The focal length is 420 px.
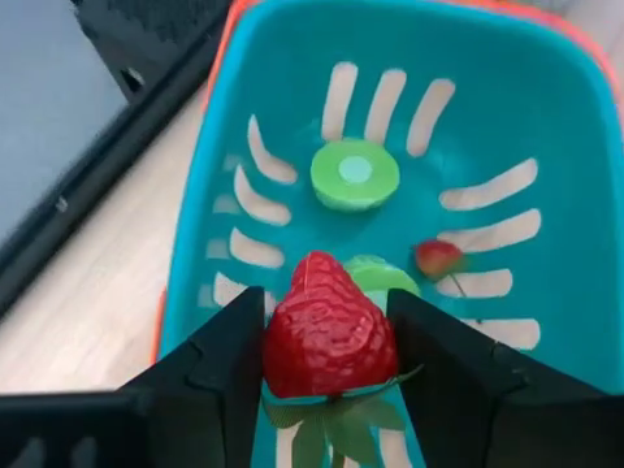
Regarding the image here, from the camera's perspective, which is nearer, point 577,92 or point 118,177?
point 577,92

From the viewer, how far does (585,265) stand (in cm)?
16.9

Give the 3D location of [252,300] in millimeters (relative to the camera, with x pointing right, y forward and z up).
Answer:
(-14, 97, -15)

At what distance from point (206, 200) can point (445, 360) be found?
0.100 metres

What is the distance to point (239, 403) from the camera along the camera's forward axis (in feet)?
0.229

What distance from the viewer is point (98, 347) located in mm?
222

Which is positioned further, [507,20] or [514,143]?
[514,143]

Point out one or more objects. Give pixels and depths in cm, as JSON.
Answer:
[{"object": "open basket", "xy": [202, 247], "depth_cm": 14.8}, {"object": "small red fruit", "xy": [437, 258], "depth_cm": 23.7}, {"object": "round light-green slice", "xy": [355, 176], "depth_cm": 23.3}]

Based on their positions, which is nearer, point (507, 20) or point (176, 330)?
point (176, 330)

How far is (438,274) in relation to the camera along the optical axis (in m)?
0.238

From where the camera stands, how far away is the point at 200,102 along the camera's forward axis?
257mm

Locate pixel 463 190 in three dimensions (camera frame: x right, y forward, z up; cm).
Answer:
(9.1, 25.7, 2.6)

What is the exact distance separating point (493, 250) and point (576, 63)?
0.313ft

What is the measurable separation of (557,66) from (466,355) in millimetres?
174

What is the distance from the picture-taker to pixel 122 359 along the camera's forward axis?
22.2 cm

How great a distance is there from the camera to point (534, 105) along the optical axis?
0.207 metres

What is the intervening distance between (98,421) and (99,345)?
217 millimetres

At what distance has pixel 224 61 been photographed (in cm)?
16.1
